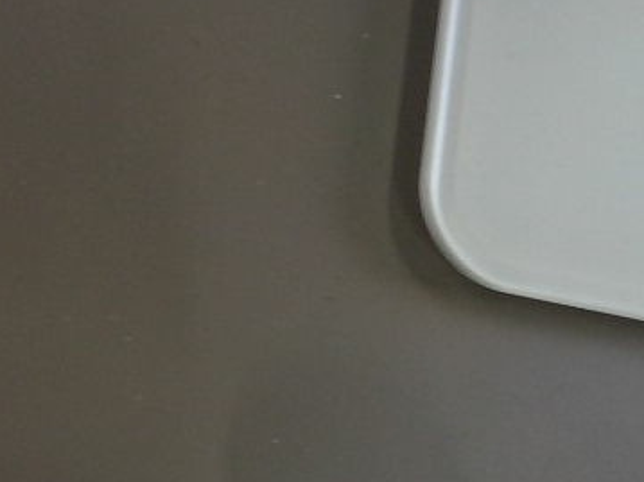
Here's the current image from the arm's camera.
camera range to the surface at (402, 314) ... 11.1 in
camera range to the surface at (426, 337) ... 11.2 in
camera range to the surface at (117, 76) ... 10.4 in
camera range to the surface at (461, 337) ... 11.3 in
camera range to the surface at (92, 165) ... 10.2 in
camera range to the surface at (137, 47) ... 10.6 in
